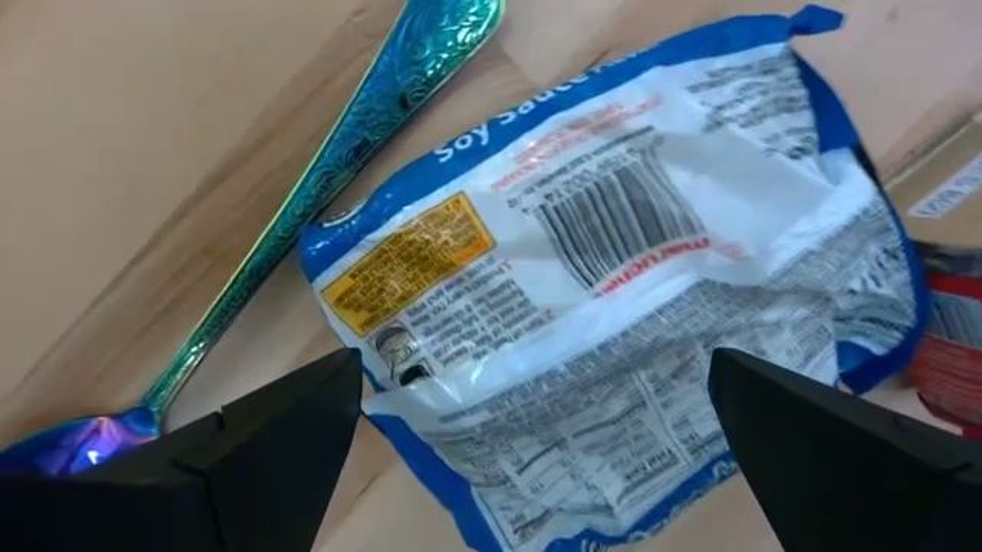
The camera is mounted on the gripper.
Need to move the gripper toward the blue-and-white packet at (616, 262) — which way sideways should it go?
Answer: Right.
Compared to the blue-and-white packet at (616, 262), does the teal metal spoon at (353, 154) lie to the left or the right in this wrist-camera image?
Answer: Left.
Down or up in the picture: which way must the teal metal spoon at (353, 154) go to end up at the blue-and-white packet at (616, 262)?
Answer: Down.
